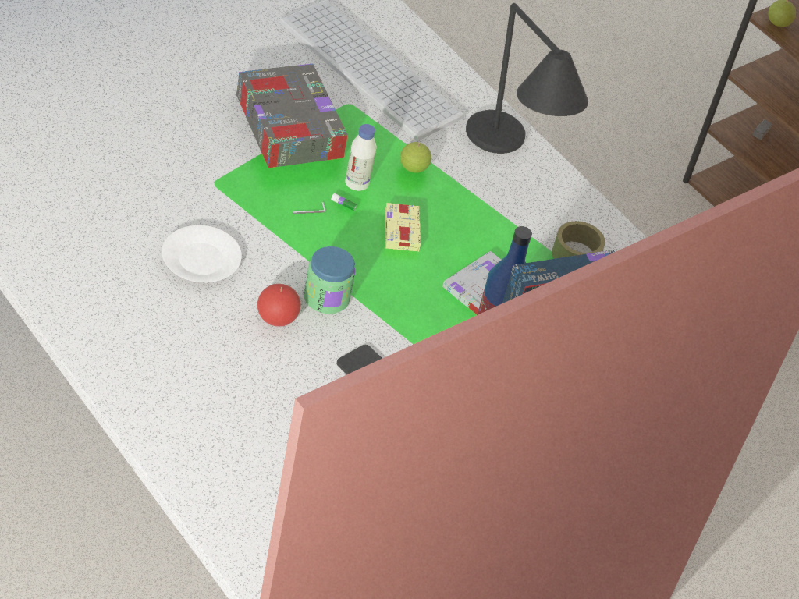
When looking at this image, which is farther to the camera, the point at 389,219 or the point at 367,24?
the point at 367,24

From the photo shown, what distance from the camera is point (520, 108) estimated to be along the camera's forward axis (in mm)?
4922

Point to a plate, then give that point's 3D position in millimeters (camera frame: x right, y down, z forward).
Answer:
(201,253), at (-361, -83, 3238)

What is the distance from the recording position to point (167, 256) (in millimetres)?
3206

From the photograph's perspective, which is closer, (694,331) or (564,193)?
(694,331)

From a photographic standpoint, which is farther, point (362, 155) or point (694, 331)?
point (362, 155)

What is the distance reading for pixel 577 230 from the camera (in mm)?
3396

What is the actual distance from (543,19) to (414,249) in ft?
6.758

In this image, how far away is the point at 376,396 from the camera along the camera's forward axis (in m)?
2.404

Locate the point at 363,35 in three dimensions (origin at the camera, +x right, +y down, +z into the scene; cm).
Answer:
(-7.6, -55.3, 372.0)

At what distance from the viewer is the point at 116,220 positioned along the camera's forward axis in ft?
10.722

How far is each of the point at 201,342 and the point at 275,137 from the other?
1.634 ft

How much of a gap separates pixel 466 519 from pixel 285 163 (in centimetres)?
89.4

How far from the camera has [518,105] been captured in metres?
4.928

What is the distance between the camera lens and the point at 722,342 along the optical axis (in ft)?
9.952

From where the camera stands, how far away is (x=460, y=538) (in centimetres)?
291.7

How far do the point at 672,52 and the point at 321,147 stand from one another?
2053 mm

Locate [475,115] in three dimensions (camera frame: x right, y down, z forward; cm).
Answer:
(15.4, -37.2, 359.9)
